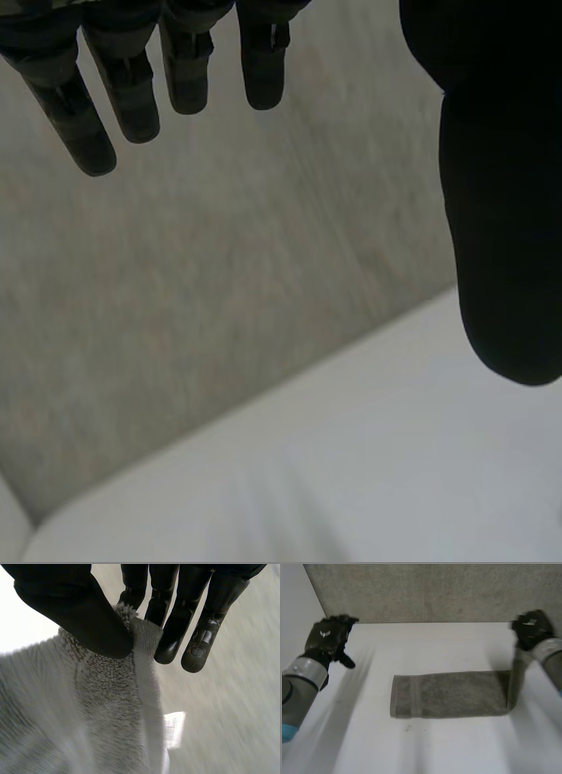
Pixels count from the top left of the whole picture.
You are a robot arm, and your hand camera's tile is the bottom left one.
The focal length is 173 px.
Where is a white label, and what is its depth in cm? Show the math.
Position in the image: (174, 729)
Edge pixels: (174, 712), (176, 748)
Size in the image = √((176 - 174)² + (748 - 712)²) = 36 px
Actual size ≈ 13.5 cm
Distance from the camera = focal length × actual size / size in the image = 173 × 13.5 / 36 = 64.9 cm
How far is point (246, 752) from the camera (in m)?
0.555
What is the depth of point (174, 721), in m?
0.605
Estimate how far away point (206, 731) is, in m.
0.583
